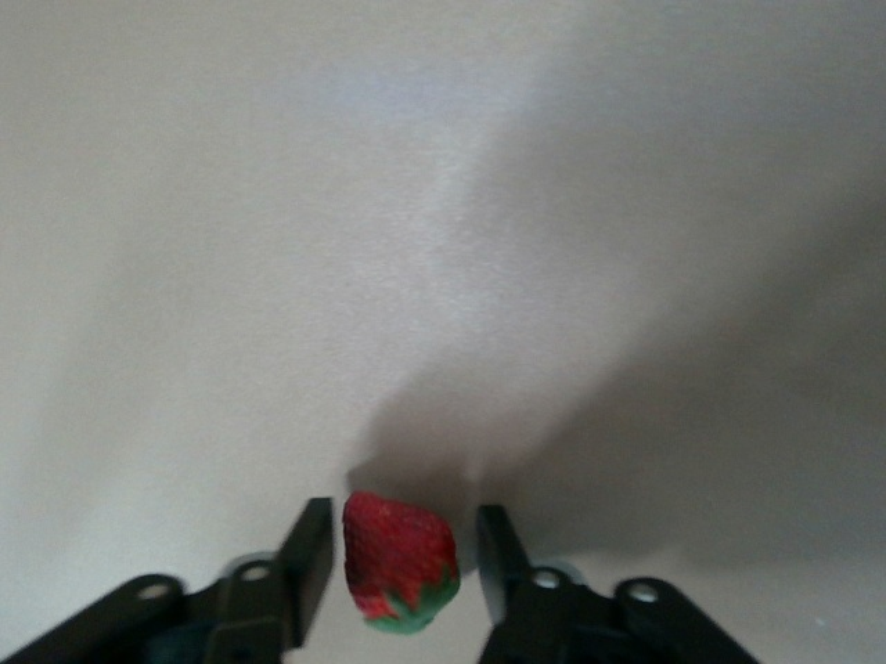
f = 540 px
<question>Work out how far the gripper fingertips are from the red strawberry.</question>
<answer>around 29 mm</answer>
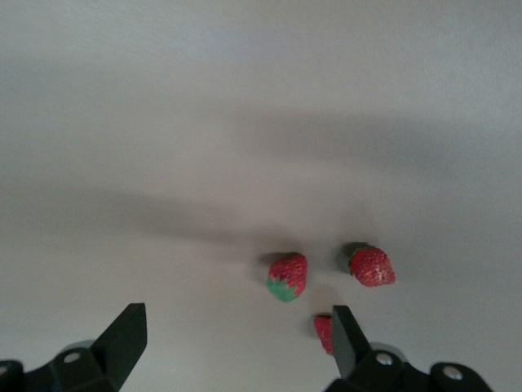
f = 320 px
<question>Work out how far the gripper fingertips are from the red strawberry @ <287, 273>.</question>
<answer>around 82 mm</answer>
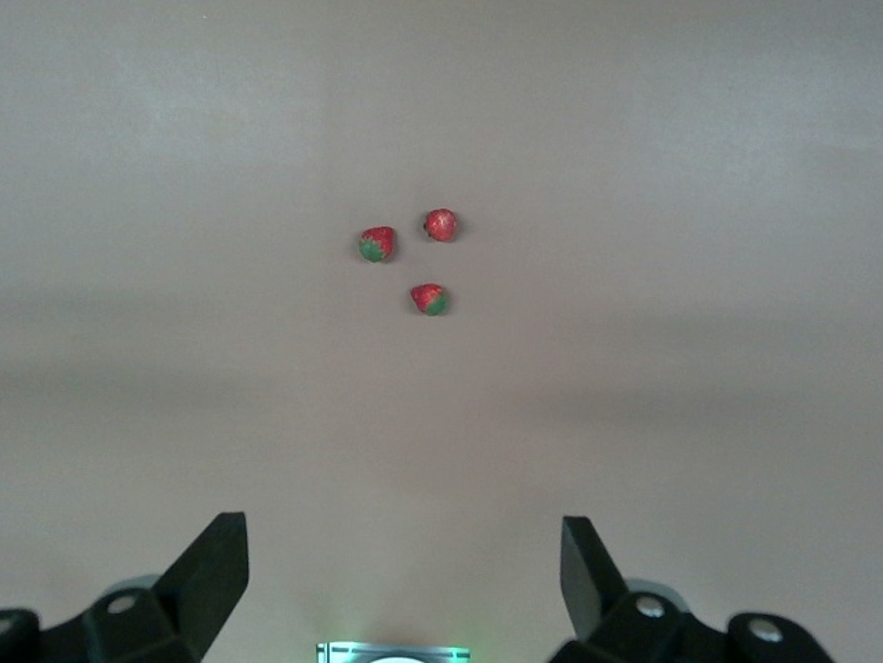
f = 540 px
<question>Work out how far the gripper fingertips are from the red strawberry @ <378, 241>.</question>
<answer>around 384 mm</answer>
